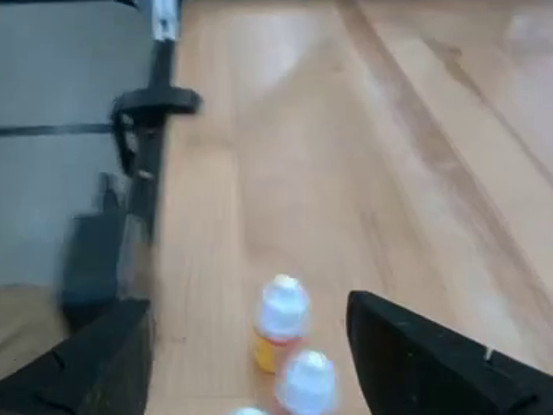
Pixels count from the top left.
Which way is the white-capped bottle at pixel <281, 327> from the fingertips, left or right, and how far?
Right 0.016 metres.
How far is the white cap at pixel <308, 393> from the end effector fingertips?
0.055 metres.
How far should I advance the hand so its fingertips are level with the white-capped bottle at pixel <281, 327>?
0.053 metres.
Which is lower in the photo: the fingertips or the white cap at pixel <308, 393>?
The white cap at pixel <308, 393>.
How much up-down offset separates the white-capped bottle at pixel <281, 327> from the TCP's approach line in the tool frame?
Down 0.039 metres.
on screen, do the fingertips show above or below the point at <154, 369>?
Above.
